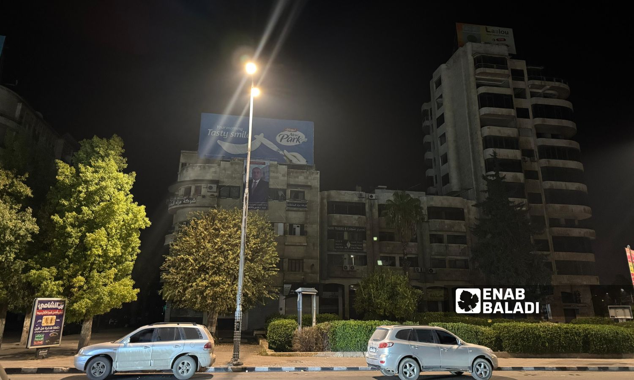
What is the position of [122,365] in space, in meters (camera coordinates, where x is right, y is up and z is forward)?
(-6.60, -5.96, 12.74)

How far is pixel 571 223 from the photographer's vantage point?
57.9m

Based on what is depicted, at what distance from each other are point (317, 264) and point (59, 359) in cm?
3309

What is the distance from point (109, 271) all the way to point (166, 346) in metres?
8.68

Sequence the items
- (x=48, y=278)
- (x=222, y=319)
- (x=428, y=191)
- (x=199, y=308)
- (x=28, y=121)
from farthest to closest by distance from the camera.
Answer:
(x=428, y=191) > (x=222, y=319) > (x=28, y=121) > (x=199, y=308) > (x=48, y=278)

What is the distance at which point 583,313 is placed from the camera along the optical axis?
52.6m

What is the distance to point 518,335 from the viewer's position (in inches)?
766

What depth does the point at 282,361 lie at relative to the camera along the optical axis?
55.4 ft

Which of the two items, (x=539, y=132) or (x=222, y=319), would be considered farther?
(x=539, y=132)

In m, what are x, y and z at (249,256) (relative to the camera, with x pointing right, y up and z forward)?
(-5.24, -5.18, 29.17)

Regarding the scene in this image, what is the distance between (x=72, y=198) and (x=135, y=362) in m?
11.3

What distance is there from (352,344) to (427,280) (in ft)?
112

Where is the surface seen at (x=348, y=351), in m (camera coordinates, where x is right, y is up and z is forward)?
(1.59, -8.27, 19.19)

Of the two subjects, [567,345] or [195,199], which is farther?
[195,199]

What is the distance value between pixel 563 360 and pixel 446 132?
167ft

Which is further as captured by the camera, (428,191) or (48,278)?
(428,191)

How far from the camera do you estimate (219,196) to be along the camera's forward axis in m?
49.5

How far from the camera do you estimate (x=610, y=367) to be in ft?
55.7

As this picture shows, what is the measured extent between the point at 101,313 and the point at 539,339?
22950 millimetres

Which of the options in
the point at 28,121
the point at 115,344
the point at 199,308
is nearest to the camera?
the point at 115,344

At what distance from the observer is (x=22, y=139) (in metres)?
22.3

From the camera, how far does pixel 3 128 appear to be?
36.6 m

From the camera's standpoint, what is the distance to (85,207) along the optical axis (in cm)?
1961
